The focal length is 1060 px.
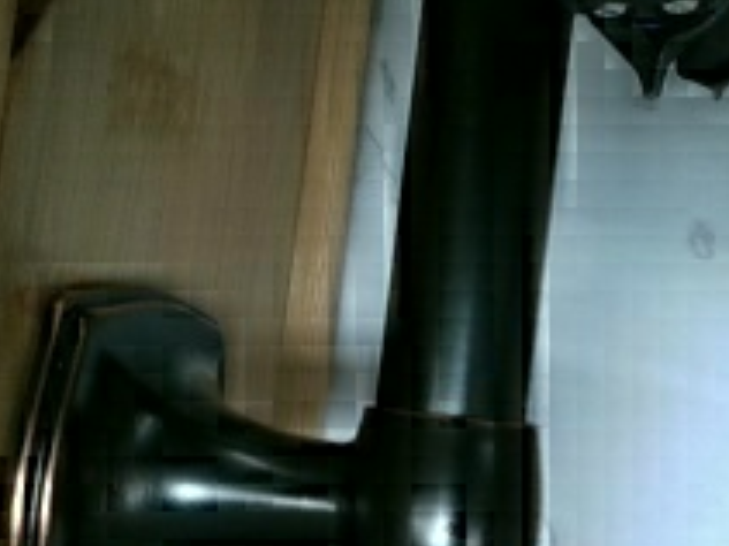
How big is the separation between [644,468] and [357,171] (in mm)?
84

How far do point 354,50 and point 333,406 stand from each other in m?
0.072

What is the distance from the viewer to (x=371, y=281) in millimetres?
219

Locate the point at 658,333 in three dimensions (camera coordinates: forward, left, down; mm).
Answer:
(210, -59, 12)

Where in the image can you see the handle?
[464,305]

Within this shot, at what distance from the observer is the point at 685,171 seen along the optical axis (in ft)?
0.690

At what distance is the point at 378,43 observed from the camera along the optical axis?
8.67 inches

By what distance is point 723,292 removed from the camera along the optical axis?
0.677 ft

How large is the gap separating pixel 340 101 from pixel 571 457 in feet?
0.282

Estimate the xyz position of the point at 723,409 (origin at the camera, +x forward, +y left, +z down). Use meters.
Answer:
(0.205, -0.071, 0.027)

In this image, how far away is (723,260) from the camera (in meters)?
0.207

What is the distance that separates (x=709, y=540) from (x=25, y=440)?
0.437 feet

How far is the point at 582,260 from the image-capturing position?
0.216m

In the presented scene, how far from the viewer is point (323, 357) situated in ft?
0.707

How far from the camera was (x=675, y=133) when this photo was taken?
0.211 meters
